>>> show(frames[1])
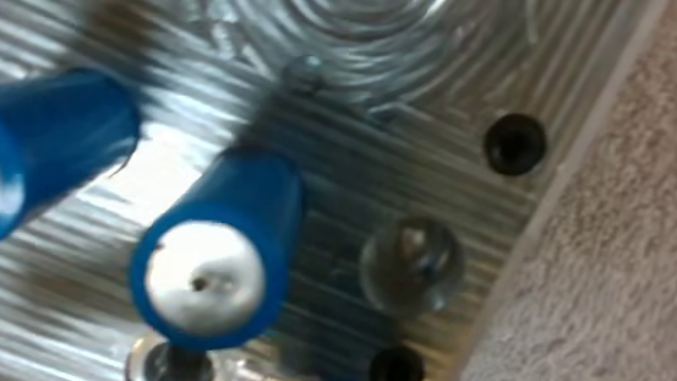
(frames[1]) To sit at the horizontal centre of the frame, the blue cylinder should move right.
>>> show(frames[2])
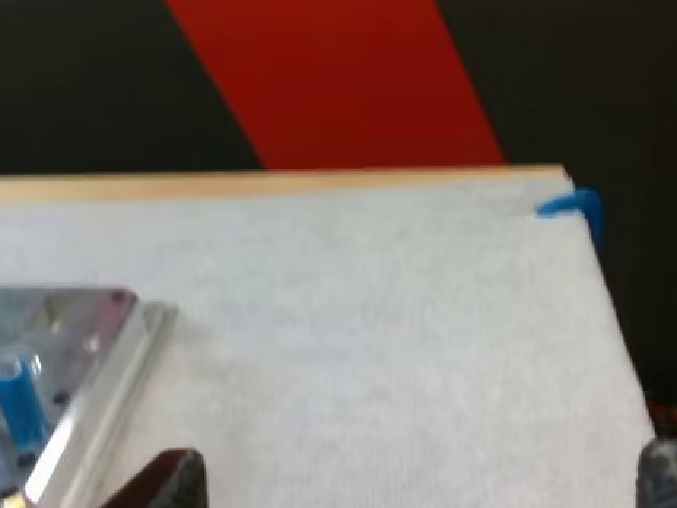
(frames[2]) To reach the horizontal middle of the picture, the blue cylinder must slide right.
